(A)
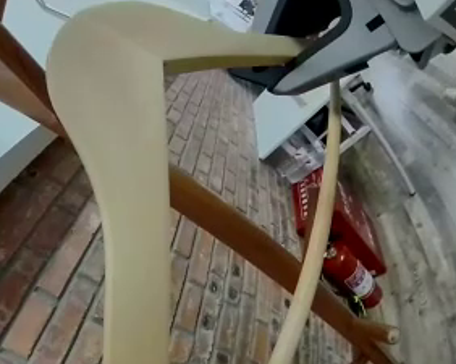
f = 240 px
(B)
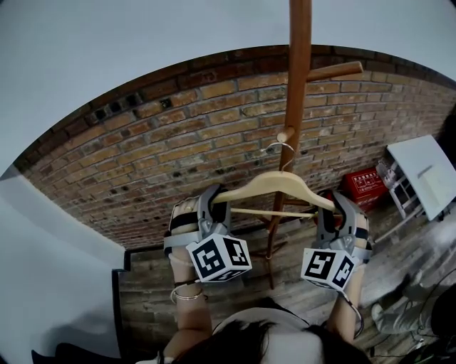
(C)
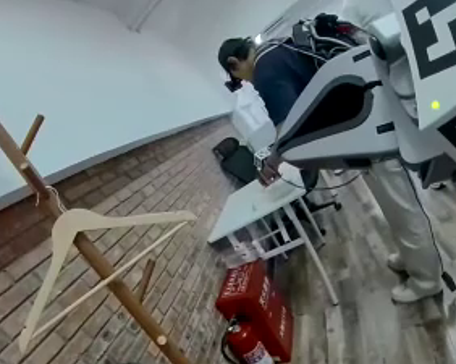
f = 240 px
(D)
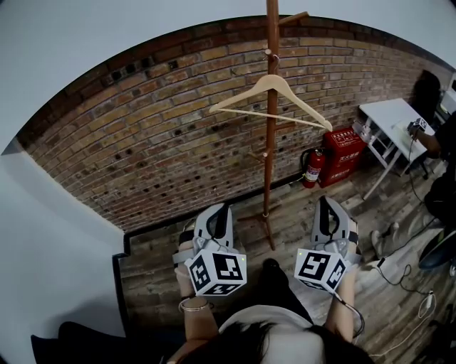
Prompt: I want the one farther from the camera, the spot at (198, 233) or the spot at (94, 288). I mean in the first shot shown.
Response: The spot at (198, 233)

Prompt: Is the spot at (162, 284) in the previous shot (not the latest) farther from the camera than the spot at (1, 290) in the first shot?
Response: Yes

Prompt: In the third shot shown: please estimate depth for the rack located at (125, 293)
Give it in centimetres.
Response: Approximately 40.6 cm

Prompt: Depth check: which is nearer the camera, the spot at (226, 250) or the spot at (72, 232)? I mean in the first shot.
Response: The spot at (72, 232)

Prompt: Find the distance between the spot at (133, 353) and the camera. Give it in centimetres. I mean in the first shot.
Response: Approximately 6.7 cm

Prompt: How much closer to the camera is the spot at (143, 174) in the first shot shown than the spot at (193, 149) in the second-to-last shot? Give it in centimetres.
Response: 194.7 cm

